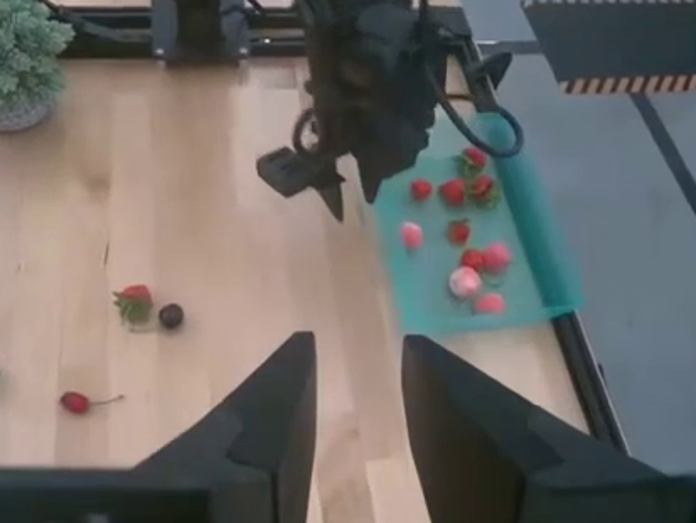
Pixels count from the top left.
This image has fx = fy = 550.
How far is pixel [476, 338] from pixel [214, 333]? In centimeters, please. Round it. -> Approx. 28 cm.
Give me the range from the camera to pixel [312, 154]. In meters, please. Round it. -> Approx. 0.50 m.
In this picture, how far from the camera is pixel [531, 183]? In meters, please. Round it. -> Approx. 0.66 m.
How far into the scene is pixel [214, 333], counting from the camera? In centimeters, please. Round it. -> Approx. 55 cm.
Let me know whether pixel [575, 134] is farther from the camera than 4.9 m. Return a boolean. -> False
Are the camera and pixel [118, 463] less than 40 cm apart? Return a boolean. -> False
